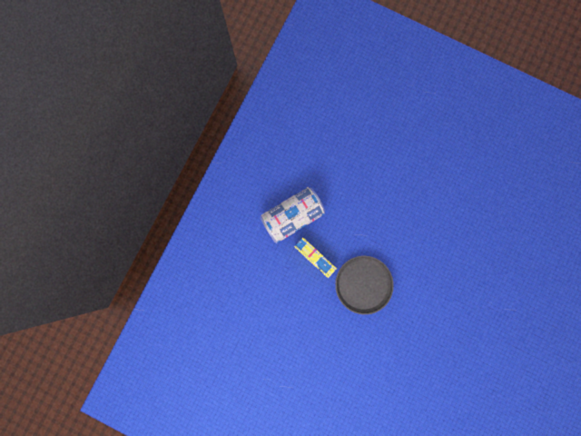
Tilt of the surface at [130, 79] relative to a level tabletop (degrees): 90
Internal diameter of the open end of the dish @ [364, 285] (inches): 4.5
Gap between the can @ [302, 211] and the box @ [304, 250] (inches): 0.7
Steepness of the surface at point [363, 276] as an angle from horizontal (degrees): 0
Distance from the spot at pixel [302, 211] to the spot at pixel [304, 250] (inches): 3.3
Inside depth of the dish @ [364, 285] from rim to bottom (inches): 0.6
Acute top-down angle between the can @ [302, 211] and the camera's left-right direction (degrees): 31
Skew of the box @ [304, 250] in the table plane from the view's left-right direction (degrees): 43
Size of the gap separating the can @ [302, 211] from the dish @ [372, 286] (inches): 4.3
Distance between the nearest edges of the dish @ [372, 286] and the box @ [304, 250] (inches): 0.3
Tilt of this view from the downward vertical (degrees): 6
